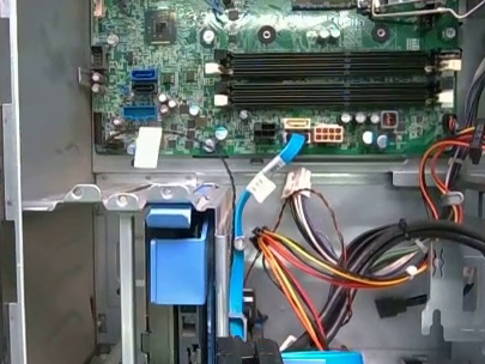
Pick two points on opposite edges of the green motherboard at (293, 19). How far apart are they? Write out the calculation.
Actual size ≈ 24.4 cm
Opposite edges: (91, 18), (457, 21)
Size in pixels = √((457 - 91)² + (21 - 18)²) = 366 px
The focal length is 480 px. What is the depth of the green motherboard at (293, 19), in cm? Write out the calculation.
Distance = focal length × actual size / size in pixels = 480 × 24.4 / 366 = 32.0 cm
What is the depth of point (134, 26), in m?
0.32
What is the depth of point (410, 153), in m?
0.32
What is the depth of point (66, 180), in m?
0.29
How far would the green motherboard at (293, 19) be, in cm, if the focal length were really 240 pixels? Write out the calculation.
Distance = focal length × actual size / size in pixels = 240 × 24.4 / 366 = 16.0 cm
